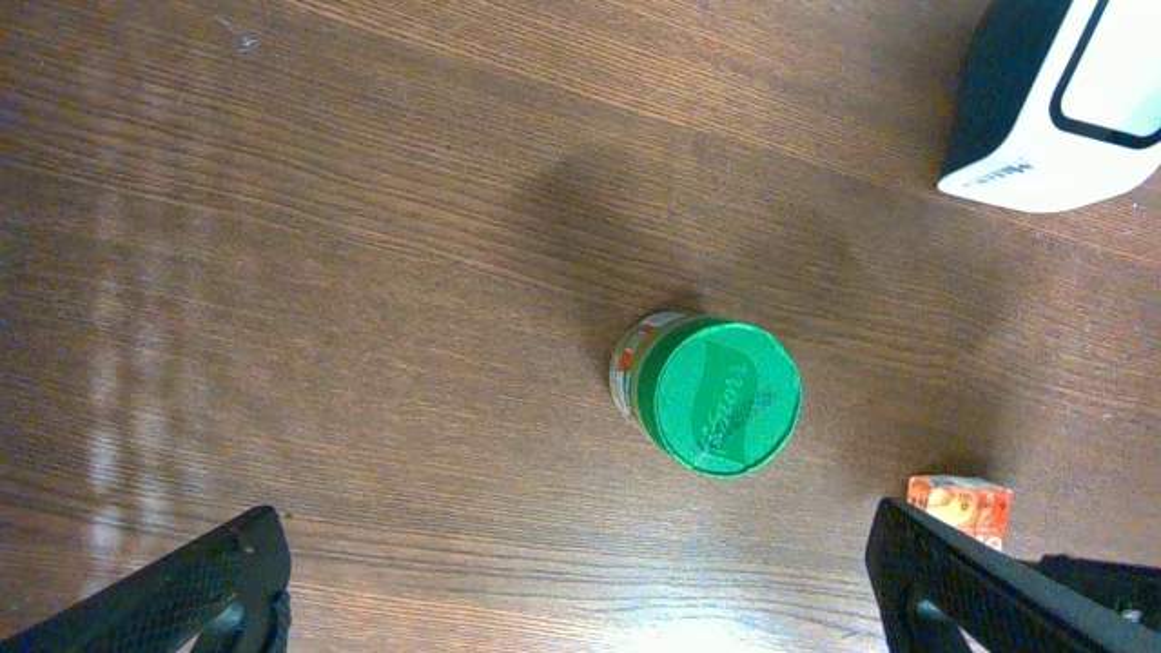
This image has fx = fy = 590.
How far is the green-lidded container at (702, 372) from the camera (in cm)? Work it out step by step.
Actual size ≈ 6.2 cm
Opposite edges: (658, 443), (757, 329)
Size in pixels = √((757 − 658)² + (443 − 329)²) = 151 px
Distance from the camera = focal length × actual size / size in pixels = 590 × 6.2 / 151 = 24.2 cm
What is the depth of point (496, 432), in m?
0.312
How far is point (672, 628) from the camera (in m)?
0.338
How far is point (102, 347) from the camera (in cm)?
27.6
